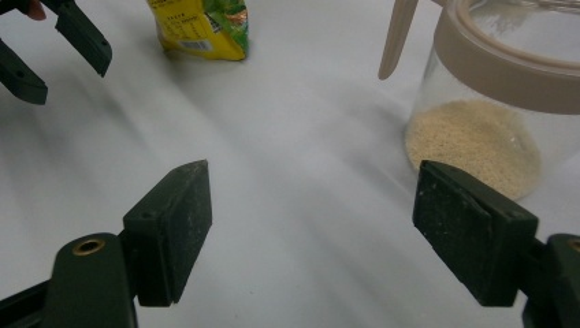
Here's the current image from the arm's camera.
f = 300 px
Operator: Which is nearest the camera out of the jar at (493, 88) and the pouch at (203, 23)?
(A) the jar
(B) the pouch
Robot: (A)
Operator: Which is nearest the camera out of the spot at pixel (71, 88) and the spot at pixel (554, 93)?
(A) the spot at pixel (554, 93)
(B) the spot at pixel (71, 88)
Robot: (A)
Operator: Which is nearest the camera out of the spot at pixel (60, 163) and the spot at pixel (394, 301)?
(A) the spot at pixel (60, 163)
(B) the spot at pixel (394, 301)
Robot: (B)
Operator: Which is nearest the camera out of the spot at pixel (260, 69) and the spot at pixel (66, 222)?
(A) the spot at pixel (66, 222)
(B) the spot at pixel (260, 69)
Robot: (A)
